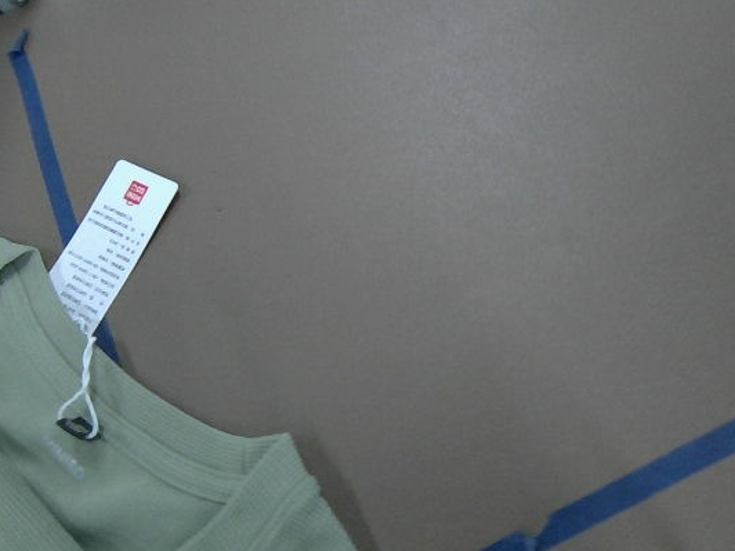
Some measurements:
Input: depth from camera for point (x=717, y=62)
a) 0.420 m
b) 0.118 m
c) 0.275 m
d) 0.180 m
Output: c
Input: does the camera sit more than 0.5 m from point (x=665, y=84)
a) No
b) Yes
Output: a
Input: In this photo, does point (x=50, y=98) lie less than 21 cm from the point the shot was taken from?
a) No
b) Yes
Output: a
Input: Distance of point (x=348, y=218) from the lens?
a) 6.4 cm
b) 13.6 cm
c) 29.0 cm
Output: c
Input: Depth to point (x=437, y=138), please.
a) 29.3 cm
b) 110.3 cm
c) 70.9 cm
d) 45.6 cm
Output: a
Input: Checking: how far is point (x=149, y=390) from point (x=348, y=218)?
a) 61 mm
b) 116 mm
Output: b
